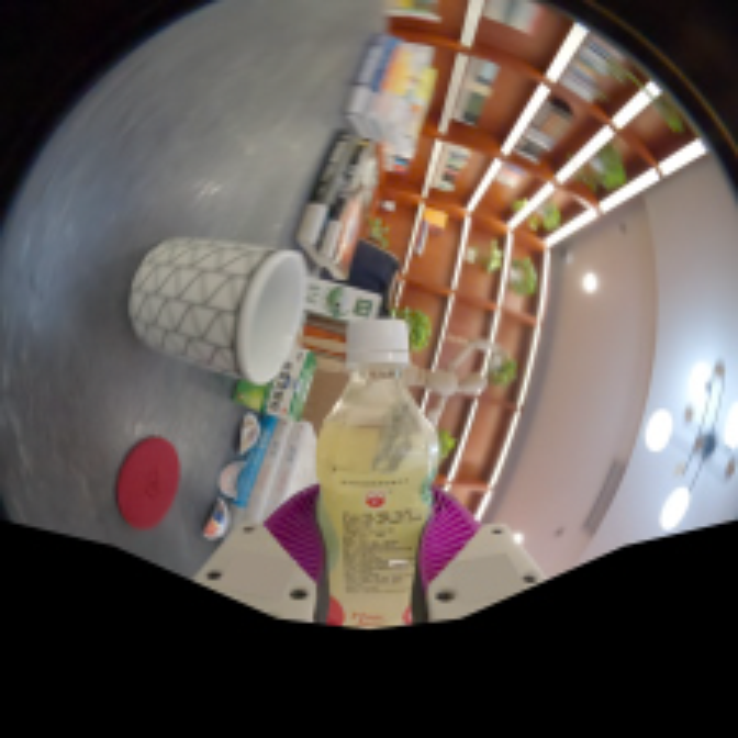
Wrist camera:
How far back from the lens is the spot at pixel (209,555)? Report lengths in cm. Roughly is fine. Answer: roughly 27 centimeters
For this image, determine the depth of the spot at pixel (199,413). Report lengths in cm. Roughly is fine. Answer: roughly 24 centimeters
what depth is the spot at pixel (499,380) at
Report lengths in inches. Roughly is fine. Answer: roughly 90 inches
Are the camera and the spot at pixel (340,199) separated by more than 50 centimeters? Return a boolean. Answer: false
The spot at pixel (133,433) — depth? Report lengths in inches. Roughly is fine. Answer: roughly 6 inches
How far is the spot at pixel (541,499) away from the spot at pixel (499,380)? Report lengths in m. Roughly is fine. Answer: roughly 1.08 meters
